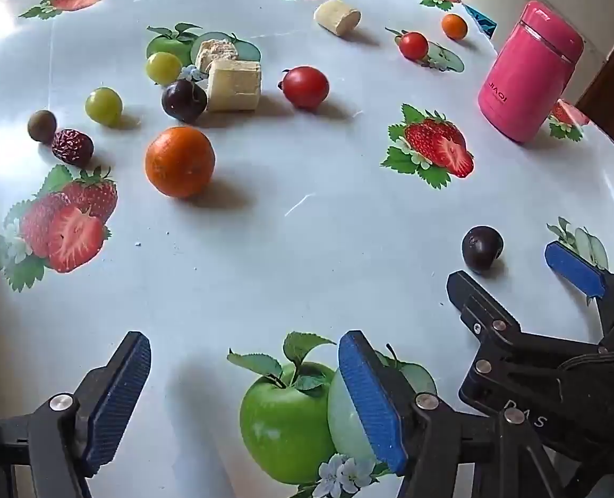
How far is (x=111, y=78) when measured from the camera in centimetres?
18.6

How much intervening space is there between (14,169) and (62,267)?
89mm

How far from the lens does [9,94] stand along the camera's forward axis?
153 mm

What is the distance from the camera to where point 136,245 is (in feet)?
0.472

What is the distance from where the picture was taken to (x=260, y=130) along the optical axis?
196 mm

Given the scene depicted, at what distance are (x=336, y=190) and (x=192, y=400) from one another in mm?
131

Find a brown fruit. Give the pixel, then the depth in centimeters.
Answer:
[42, 125], 14.3 centimeters

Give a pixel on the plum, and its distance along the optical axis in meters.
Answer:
(481,247), 0.168 meters

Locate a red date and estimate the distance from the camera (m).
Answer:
[71,147], 0.146 m

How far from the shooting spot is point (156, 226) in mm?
151

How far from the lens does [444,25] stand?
13.26 inches

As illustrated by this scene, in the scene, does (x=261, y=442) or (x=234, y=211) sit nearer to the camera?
(x=261, y=442)

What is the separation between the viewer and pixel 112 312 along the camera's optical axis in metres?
0.126

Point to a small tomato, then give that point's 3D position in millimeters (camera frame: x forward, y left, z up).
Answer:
(414, 44), at (269, -117, 199)

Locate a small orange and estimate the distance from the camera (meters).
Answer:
(454, 25), 0.327 meters

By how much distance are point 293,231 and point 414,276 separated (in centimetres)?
6.8

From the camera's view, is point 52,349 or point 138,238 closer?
point 52,349

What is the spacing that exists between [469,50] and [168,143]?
1.371 ft

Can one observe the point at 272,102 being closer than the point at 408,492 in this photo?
No

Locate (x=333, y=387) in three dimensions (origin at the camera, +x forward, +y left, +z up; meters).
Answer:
(0.131, -0.013, -0.059)

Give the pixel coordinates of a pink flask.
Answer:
[529,71]

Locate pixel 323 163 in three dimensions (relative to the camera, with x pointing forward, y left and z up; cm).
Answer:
(19.2, -1.1, 5.1)

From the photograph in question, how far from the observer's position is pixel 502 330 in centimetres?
12.3
